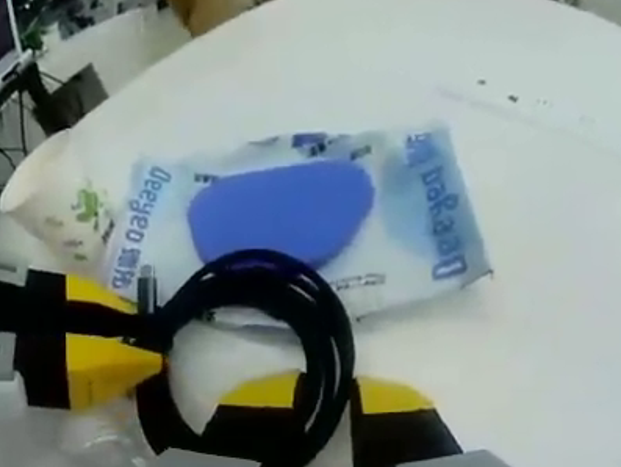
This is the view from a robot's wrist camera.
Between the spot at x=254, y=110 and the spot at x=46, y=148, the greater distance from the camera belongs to the spot at x=254, y=110.
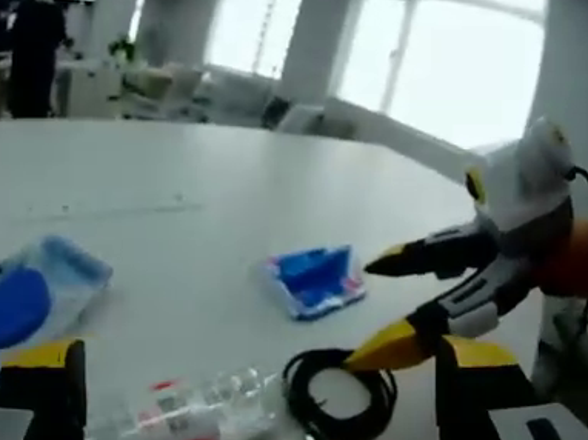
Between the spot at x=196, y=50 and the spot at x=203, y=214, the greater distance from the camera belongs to the spot at x=196, y=50.
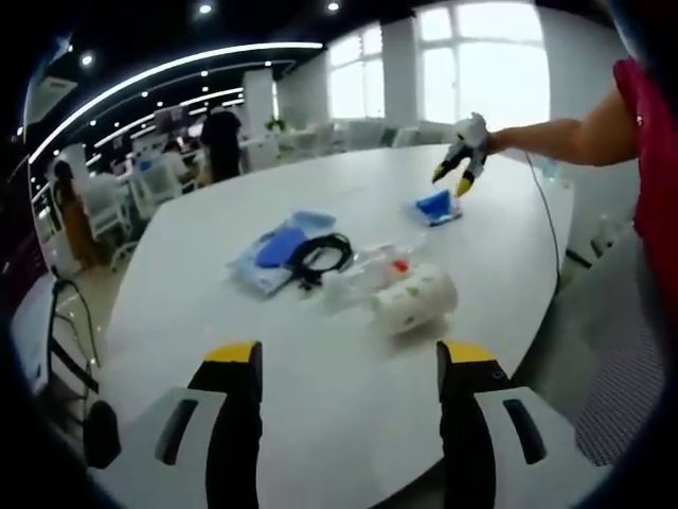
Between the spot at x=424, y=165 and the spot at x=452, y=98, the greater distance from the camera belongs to the spot at x=452, y=98.
